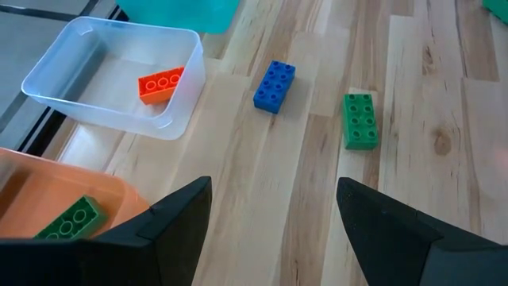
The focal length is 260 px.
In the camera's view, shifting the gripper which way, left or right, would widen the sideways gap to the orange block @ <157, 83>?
right
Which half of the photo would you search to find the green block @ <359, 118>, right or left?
right
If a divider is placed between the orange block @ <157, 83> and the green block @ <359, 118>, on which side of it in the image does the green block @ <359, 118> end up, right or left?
right
